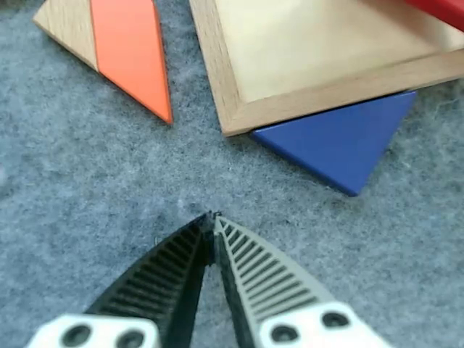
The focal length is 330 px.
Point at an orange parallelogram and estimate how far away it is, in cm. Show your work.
Position in the image: (126, 25)
Edges: (98, 65), (163, 57)
Size in pixels = sqrt((163 - 98)^2 + (65 - 57)^2) = 65 px
Actual size ≈ 2.5 cm
Depth = focal length * actual size / size in pixels = 330 * 2.5 / 65 = 12.7 cm
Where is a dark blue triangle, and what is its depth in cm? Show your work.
Position in the image: (338, 144)
Edges: (333, 110), (354, 195)
Size in pixels = sqrt((354 - 333)^2 + (195 - 110)^2) = 88 px
Actual size ≈ 3.3 cm
Depth = focal length * actual size / size in pixels = 330 * 3.3 / 88 = 12.4 cm
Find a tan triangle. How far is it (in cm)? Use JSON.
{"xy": [65, 19], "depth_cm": 12.9}
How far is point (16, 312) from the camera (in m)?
0.133
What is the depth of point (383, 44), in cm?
13.2
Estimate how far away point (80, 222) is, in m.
0.134
